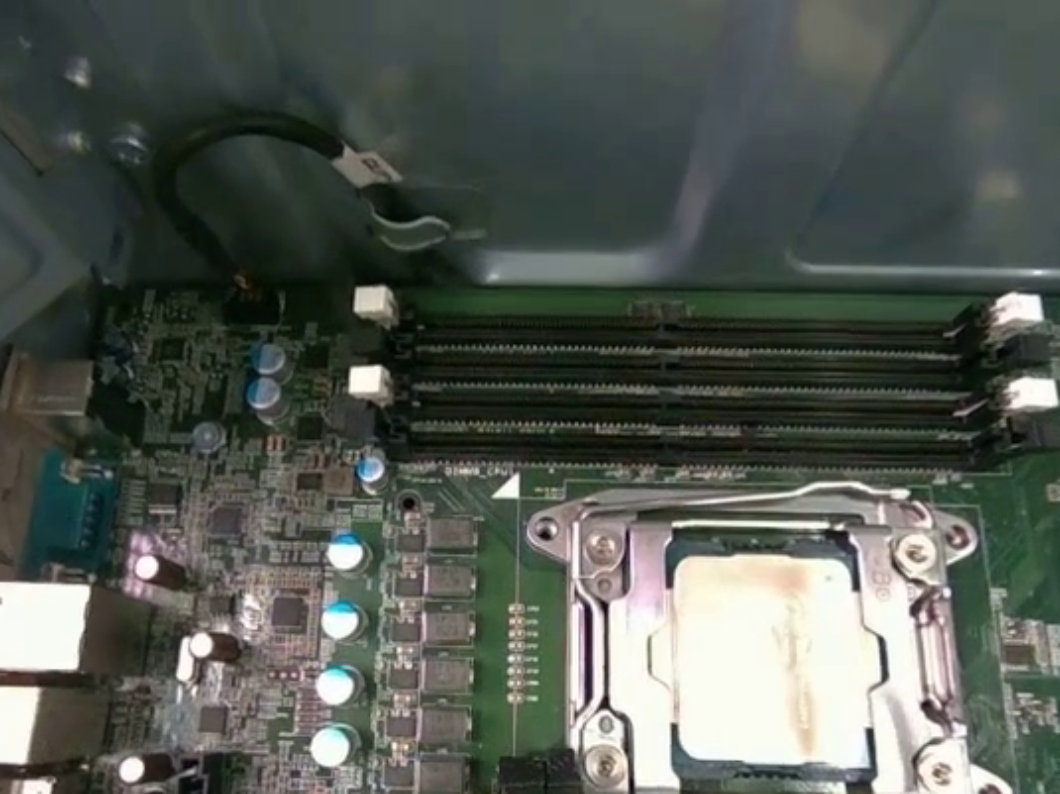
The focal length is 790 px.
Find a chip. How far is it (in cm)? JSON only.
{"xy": [448, 533], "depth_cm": 17.6}
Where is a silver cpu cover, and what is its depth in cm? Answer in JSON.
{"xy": [765, 688], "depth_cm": 16.4}
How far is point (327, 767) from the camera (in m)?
0.17
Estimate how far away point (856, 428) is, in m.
0.19
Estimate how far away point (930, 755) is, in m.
0.16
